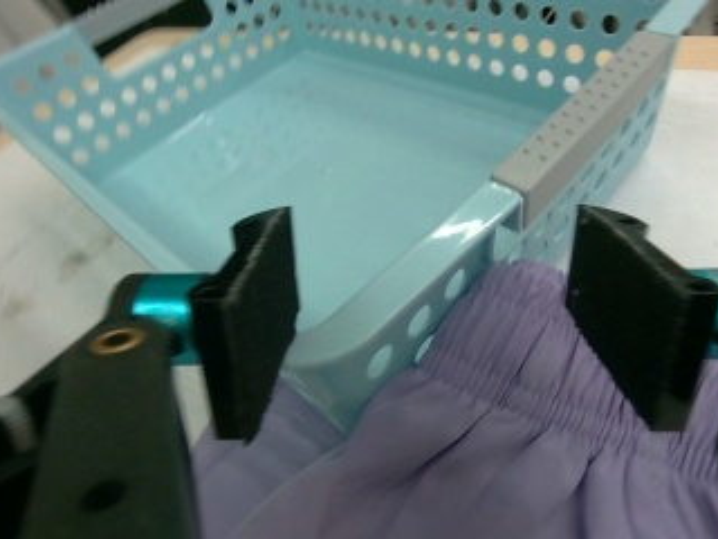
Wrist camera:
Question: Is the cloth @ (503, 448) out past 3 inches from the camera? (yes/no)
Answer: Yes

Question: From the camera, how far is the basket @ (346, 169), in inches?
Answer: 11 inches

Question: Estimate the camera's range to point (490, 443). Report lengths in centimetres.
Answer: 13 centimetres

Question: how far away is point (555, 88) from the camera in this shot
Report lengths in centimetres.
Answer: 25 centimetres

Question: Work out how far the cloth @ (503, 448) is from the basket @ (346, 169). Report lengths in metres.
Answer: 0.19 metres

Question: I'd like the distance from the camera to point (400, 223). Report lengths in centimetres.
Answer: 23 centimetres

